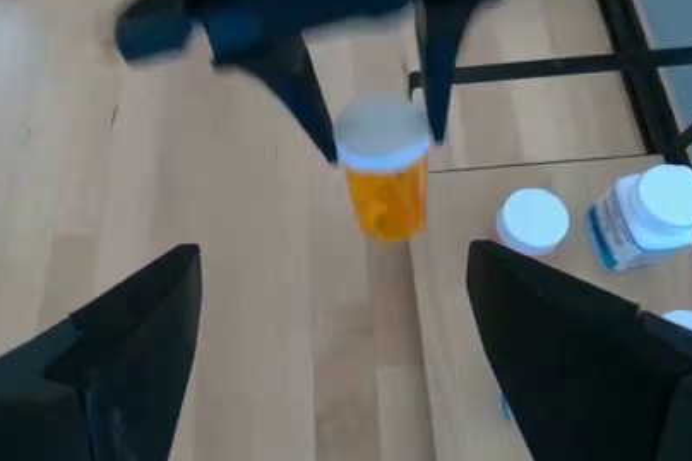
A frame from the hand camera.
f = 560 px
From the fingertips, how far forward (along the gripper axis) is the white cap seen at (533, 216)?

~20.7 cm

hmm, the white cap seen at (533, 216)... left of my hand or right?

right

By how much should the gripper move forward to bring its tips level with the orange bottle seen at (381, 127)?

~14.8 cm

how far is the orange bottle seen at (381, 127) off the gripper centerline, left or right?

right: 3.1 cm

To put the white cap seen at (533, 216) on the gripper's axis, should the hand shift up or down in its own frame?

down

